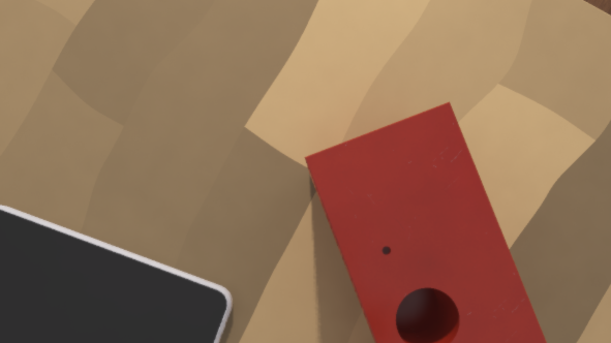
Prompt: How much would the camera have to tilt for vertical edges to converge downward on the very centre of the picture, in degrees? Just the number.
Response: 8

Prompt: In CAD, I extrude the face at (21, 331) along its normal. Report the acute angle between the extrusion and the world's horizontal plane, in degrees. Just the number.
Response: 90

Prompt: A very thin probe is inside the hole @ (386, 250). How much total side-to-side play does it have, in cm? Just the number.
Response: 0.4

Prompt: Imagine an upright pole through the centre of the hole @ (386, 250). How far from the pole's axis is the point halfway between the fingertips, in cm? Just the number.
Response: 4.0

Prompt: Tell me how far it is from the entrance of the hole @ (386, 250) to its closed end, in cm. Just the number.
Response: 0.5

